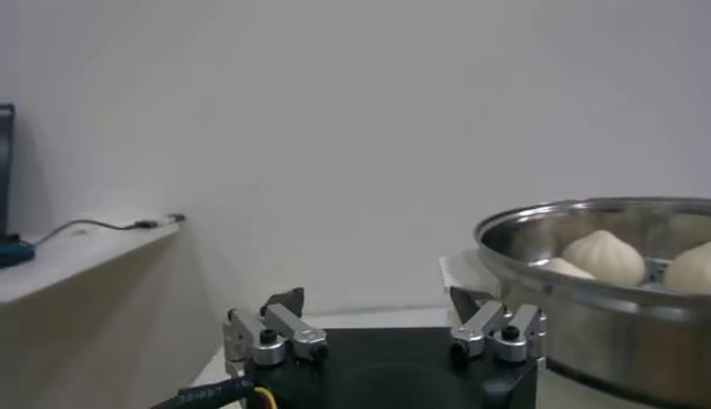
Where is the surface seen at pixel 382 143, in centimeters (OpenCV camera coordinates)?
(4.8, -11.9, 65.7)

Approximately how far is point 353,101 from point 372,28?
0.127 metres

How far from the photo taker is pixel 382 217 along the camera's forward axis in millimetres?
679

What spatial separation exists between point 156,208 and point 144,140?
0.423 ft

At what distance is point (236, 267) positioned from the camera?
2.348 feet

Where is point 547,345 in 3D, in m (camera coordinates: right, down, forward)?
(0.137, 0.096, 0.261)

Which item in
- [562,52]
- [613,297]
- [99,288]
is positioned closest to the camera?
[613,297]

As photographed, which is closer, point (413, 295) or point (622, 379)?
point (622, 379)

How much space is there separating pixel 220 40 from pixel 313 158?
0.867 ft

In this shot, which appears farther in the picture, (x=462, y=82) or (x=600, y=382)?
(x=462, y=82)

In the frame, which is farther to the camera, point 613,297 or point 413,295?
point 413,295

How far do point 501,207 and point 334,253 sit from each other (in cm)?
31.7

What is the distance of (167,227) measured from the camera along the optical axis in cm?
65.0

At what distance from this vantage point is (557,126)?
628mm

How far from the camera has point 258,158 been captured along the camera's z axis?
2.217ft

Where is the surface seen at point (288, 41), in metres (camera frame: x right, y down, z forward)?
(-0.118, -0.295, 0.640)

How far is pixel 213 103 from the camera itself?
2.181ft

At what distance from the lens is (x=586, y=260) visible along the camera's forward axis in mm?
382

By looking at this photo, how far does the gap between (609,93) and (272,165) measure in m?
0.592

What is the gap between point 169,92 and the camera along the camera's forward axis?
0.667m

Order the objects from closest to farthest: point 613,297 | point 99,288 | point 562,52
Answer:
point 613,297 → point 562,52 → point 99,288

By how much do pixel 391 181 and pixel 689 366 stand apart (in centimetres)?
49.9

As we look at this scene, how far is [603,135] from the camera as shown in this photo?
62.2 centimetres
